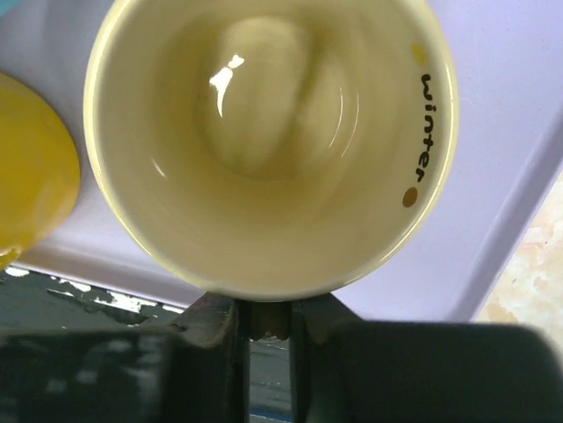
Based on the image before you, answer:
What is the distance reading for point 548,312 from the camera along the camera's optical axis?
20.9 centimetres

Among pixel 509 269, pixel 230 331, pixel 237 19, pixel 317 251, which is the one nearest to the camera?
pixel 230 331

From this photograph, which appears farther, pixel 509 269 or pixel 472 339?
pixel 509 269

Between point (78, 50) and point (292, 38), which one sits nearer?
point (292, 38)

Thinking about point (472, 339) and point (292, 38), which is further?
point (292, 38)

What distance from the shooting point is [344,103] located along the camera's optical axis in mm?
140

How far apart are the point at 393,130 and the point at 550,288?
0.574 feet

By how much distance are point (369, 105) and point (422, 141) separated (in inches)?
1.39

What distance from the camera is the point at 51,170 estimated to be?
0.473ft

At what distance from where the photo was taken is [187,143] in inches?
5.19

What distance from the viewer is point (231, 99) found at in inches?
5.70

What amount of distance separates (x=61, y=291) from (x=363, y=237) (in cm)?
18.1

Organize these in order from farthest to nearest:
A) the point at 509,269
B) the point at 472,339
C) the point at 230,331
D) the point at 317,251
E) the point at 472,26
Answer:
the point at 509,269, the point at 472,26, the point at 317,251, the point at 230,331, the point at 472,339

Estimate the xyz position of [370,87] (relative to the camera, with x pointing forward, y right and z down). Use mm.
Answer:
(115, 29, -40)

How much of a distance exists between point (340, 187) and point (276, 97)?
0.161 feet

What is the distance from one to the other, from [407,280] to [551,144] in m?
0.098

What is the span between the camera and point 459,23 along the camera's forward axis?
155mm

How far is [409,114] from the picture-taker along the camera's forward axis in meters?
0.095

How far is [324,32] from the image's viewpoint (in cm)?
12.6

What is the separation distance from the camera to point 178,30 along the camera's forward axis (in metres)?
0.100

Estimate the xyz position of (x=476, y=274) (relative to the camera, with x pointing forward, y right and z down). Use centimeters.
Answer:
(19.5, 10.9, 3.5)

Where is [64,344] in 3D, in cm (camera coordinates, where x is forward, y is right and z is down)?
(3.3, -2.0, 1.2)
